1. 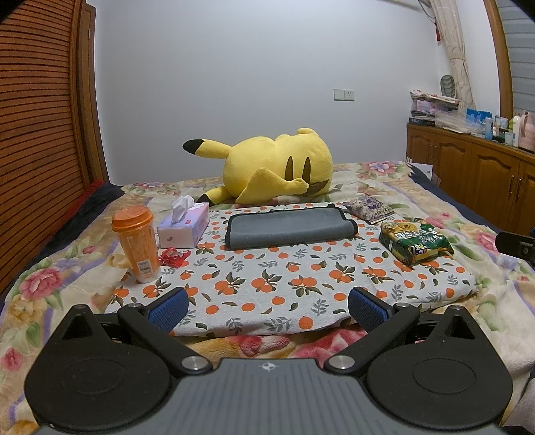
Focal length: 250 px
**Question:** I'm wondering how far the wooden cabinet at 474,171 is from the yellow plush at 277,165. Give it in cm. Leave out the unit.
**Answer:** 128.2

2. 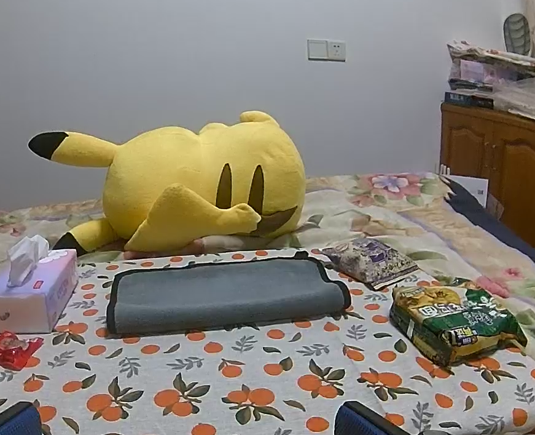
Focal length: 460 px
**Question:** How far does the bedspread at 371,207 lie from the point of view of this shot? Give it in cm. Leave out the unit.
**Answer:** 113.5

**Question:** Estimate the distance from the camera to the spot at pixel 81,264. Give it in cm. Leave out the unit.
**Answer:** 72.7

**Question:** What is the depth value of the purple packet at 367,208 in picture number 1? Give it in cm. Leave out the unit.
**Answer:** 65.3

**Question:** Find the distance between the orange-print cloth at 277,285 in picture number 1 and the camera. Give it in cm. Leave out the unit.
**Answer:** 42.6

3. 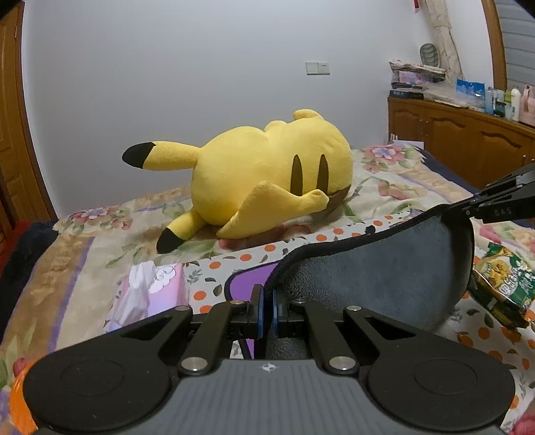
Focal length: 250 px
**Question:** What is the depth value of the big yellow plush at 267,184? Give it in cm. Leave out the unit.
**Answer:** 43.5

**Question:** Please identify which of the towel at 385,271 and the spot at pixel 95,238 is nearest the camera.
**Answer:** towel at 385,271

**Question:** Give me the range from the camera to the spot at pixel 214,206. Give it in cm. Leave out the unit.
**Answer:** 50.8

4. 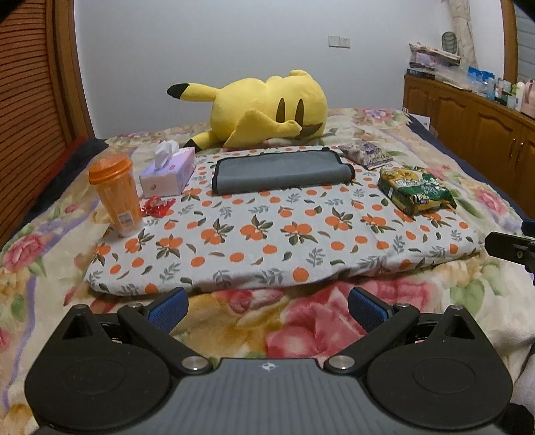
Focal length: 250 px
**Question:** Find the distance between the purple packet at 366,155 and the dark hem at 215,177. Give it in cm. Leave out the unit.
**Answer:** 38.1

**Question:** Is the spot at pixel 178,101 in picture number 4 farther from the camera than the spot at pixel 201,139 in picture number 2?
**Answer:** yep

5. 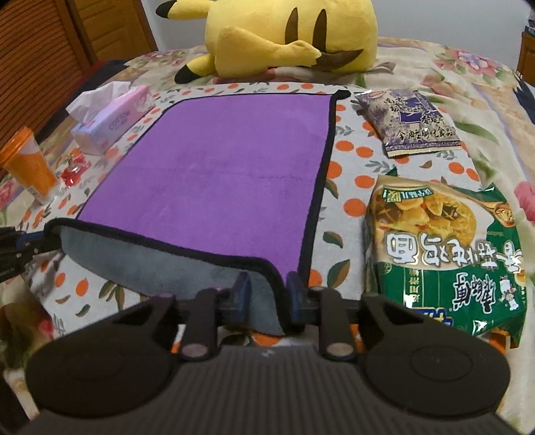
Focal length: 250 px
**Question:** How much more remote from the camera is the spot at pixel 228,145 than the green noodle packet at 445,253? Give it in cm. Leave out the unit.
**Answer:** 16.0

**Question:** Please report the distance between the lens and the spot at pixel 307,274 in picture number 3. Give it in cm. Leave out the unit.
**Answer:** 16.0

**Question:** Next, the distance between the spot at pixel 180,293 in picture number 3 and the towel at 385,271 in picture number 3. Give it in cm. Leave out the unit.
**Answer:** 25.8

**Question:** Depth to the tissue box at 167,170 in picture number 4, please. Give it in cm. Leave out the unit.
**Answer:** 47.9

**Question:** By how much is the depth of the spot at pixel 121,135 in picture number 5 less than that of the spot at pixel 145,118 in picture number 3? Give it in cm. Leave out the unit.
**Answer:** 93.8

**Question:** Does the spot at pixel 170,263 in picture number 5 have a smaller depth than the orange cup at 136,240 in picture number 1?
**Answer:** yep

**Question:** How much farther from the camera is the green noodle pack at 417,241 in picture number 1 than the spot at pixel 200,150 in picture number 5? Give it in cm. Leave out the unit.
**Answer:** 15.8

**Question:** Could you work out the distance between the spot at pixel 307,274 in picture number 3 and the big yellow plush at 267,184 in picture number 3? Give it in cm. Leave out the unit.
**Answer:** 29.2

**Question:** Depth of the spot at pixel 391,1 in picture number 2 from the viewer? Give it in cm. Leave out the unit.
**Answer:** 192.4

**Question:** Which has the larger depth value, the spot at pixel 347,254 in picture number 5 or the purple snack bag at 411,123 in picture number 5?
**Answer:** purple snack bag at 411,123 in picture number 5

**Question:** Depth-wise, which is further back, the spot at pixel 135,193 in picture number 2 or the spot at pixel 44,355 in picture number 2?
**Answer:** spot at pixel 135,193 in picture number 2

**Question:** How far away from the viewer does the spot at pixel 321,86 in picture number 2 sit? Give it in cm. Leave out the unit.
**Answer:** 196.4

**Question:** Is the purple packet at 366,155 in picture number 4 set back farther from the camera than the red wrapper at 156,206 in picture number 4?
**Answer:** yep

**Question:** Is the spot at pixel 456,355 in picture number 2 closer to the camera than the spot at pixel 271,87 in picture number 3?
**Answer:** yep

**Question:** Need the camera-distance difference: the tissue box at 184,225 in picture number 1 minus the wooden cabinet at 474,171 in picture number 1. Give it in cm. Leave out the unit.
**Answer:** -57.4

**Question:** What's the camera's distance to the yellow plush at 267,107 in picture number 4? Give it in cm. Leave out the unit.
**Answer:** 70.9

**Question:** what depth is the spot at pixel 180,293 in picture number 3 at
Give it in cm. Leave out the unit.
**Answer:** 31.7

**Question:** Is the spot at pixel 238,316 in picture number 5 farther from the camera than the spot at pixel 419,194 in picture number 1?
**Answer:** nope

